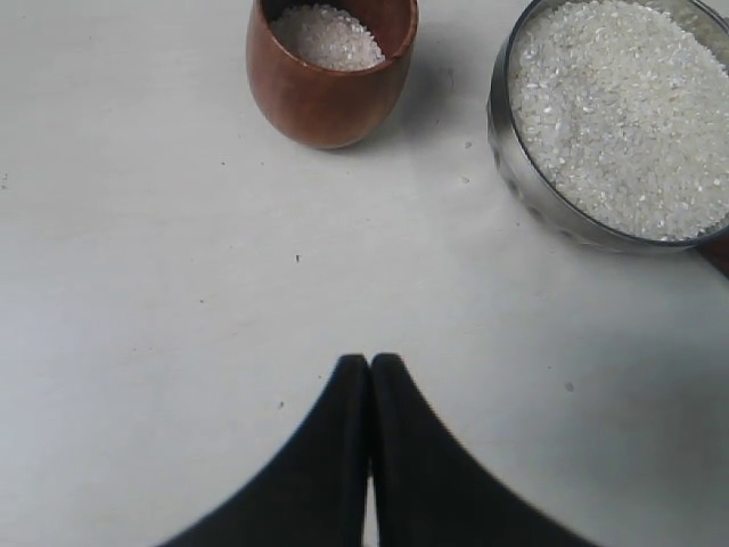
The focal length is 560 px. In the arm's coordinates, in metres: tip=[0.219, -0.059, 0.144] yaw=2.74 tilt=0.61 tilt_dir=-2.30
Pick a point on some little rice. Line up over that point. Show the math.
Little rice: at (327, 33)
Spot straight below the gripper: (295, 383)
Gap right in the image: about 0.009 m
Gap up in the image: about 0.167 m
Image right, in the arm's axes = (cos(yaw), sin(yaw)) = (cos(2.74), sin(2.74)) = (-0.920, 0.391)
Image up, in the arm's axes = (-sin(yaw), cos(yaw)) = (-0.391, -0.920)
Move = gap right * image right + gap up * image up = 0.009 * (-0.920, 0.391) + 0.167 * (-0.391, -0.920) = (-0.074, -0.150) m
Goal = tip + move = (0.219, -0.059) + (-0.074, -0.150) = (0.145, -0.209) m
Length of the move = sqrt((-0.074)^2 + (-0.150)^2) = 0.167 m
Lined up to begin with (within 0.02 m)? 0.167 >= 0.02, so no
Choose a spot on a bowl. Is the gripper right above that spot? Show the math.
Bowl: at (513, 170)
Spot straight below the gripper: (295, 383)
Gap right in the image: about 0.094 m
Gap up in the image: about 0.096 m
Image right, in the arm's axes = (cos(yaw), sin(yaw)) = (cos(2.74), sin(2.74)) = (-0.920, 0.391)
Image up, in the arm's axes = (-sin(yaw), cos(yaw)) = (-0.391, -0.920)
Move = gap right * image right + gap up * image up = 0.094 * (-0.920, 0.391) + 0.096 * (-0.391, -0.920) = (-0.124, -0.052) m
Goal = tip + move = (0.219, -0.059) + (-0.124, -0.052) = (0.095, -0.111) m
Length of the move = sqrt((-0.124)^2 + (-0.052)^2) = 0.134 m
Lined up (within 0.02 m)? 0.134 >= 0.02, so no
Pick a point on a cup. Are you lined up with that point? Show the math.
Cup: at (329, 80)
Spot straight below the gripper: (295, 383)
Gap right in the image: about 0.004 m
Gap up in the image: about 0.119 m
Image right, in the arm's axes = (cos(yaw), sin(yaw)) = (cos(2.74), sin(2.74)) = (-0.920, 0.391)
Image up, in the arm's axes = (-sin(yaw), cos(yaw)) = (-0.391, -0.920)
Move = gap right * image right + gap up * image up = 0.004 * (-0.920, 0.391) + 0.119 * (-0.391, -0.920) = (-0.050, -0.108) m
Goal = tip + move = (0.219, -0.059) + (-0.050, -0.108) = (0.169, -0.167) m
Length of the move = sqrt((-0.050)^2 + (-0.108)^2) = 0.119 m
Lined up (within 0.02 m)? 0.119 >= 0.02, so no
